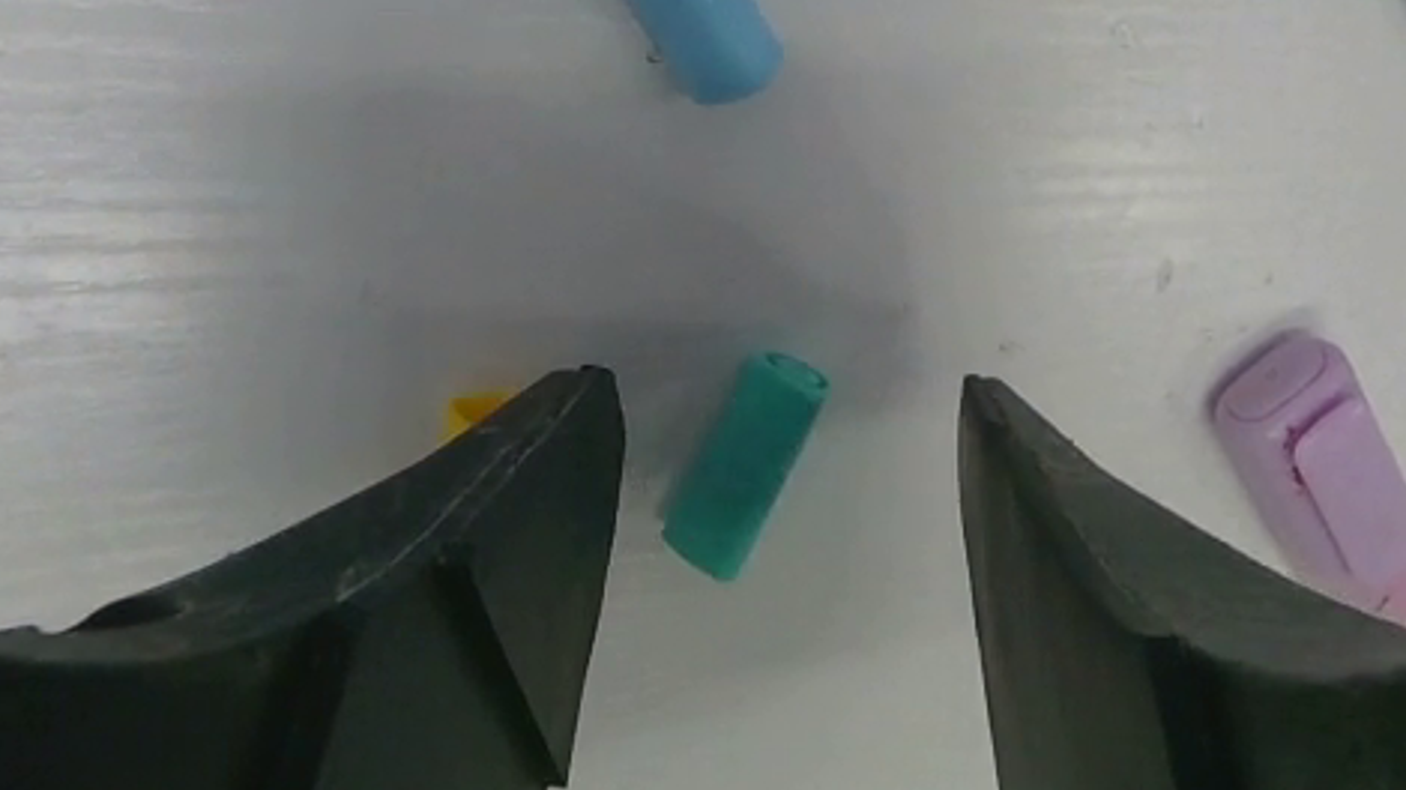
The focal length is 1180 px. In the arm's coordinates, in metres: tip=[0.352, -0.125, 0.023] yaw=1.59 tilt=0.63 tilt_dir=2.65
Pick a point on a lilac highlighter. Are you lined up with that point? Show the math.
Lilac highlighter: at (1296, 426)
Where the gripper would land if lowered vertically: (766, 366)
Error right in the image ≈ 0.084 m
Error up in the image ≈ -0.020 m
Image right, in the arm's axes = (cos(yaw), sin(yaw)) = (cos(1.59), sin(1.59)) = (-0.019, 1.000)
Image up, in the arm's axes = (-sin(yaw), cos(yaw)) = (-1.000, -0.019)
Move = error right × image right + error up × image up = 0.084 × (-0.019, 1.000) + (-0.020) × (-1.000, -0.019) = (0.018, 0.084) m
Goal = tip + move = (0.352, -0.125) + (0.018, 0.084) = (0.370, -0.041) m
Length of the move = √(0.018² + 0.084²) = 0.086 m
Lined up (within 0.02 m)? 0.086 ≥ 0.02, so no
